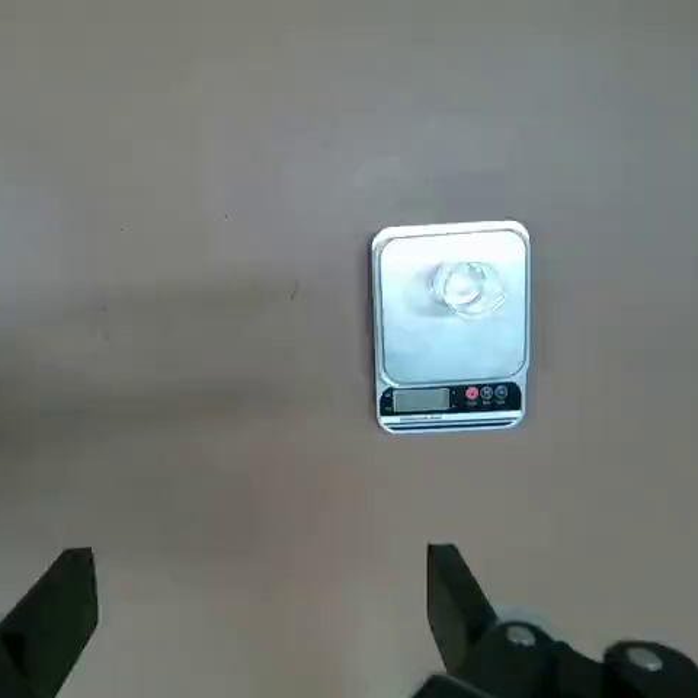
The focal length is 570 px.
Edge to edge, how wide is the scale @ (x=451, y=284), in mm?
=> 145 mm.
